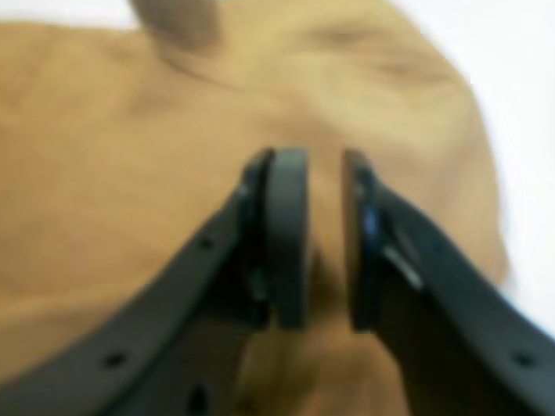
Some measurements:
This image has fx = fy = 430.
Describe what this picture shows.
Two dark gripper fingers reach over a tan-brown, cloth-like item lying on a white surface.
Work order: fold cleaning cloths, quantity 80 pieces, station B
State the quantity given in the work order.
The work order gives a quantity of 80 pieces.
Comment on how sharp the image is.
Blurry and low in detail.
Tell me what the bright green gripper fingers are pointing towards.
The fingers are dark, not green; they point towards a brown cloth-like item.
Estimate the camera's range to the spot at (106, 229). (in centimetres)
~21.4 cm.
